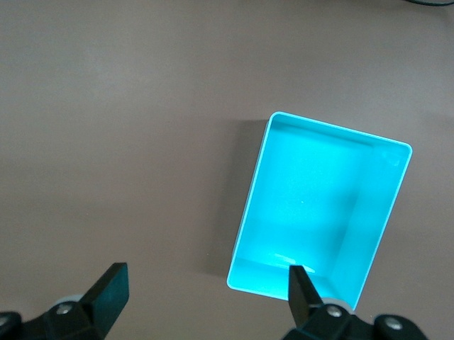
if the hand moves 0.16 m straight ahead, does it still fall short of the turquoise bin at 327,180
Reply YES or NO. YES.
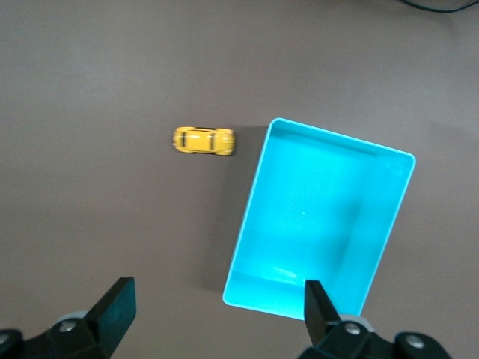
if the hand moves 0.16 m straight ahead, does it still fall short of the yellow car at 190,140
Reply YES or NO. YES.
